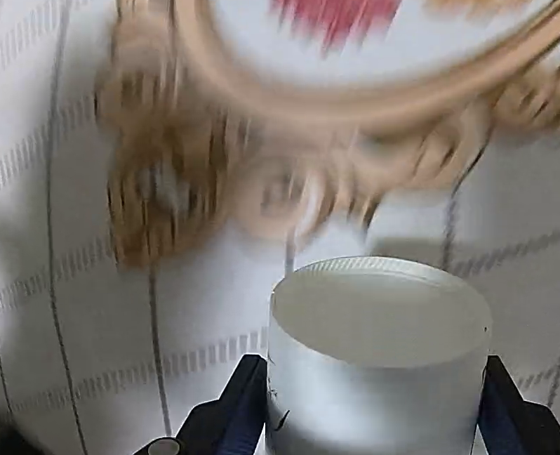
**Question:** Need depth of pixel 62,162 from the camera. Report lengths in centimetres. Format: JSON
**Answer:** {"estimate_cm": 17.2}

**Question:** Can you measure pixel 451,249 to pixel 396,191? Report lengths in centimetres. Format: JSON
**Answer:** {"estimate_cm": 2.9}

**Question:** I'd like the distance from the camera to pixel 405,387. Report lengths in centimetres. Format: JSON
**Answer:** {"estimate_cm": 7.6}

